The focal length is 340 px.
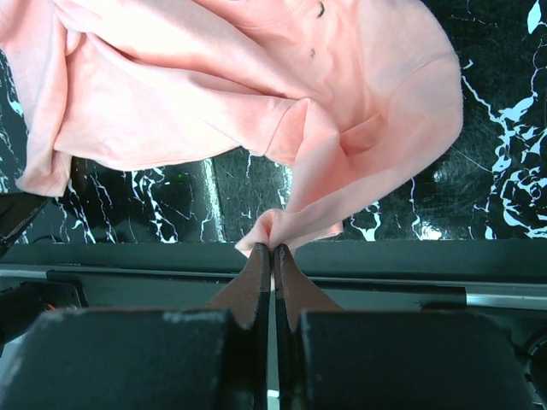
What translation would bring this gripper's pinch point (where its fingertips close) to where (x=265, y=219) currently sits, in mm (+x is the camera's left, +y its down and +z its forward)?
(3, -15, -8)

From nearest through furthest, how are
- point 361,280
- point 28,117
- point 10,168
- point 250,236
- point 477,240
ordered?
1. point 250,236
2. point 477,240
3. point 361,280
4. point 28,117
5. point 10,168

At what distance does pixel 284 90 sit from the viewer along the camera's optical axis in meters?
0.24

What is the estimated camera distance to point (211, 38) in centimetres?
23.1

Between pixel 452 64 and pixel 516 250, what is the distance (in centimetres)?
14.0

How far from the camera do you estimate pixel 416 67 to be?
21.2 centimetres

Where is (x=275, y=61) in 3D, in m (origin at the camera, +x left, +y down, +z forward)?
(0.001, -0.115, 0.260)

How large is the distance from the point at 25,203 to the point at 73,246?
82 millimetres

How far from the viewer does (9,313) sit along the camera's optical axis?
0.42 meters

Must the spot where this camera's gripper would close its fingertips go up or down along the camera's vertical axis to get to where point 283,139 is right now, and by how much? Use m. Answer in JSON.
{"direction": "up", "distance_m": 0.071}

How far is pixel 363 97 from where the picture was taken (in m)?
0.24

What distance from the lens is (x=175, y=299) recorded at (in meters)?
0.38

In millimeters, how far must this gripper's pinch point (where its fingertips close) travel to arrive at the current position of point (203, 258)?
215

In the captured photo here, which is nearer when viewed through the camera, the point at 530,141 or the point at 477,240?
the point at 530,141

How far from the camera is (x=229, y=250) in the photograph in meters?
0.33

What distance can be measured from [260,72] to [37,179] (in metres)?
0.30

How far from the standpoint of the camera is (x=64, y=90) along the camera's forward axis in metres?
0.35

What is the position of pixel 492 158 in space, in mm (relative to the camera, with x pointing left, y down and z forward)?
(-147, -34, 226)

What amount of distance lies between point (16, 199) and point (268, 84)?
12.76 inches

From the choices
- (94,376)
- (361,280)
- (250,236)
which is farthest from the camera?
(361,280)

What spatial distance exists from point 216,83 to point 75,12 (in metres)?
0.13

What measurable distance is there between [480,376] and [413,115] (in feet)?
0.67

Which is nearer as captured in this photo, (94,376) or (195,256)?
(94,376)

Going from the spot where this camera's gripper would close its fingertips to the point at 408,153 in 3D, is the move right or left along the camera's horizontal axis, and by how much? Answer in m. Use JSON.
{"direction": "right", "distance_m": 0.081}

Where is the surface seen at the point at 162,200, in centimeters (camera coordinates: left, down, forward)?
(11.9, -0.9, 34.9)

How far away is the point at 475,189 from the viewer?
23.4cm
